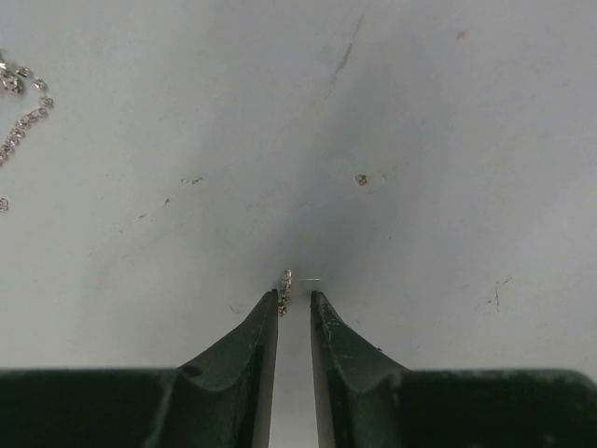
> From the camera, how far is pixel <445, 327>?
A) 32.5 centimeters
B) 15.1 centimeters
B
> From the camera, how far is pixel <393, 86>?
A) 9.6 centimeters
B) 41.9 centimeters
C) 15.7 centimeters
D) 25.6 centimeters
A
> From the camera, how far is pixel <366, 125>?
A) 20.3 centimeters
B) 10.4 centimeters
B
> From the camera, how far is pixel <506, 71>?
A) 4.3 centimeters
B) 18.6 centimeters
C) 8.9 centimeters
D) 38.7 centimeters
C
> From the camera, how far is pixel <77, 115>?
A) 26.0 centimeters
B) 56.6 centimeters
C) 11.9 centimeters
C
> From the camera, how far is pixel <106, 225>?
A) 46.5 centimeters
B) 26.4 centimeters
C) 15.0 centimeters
C
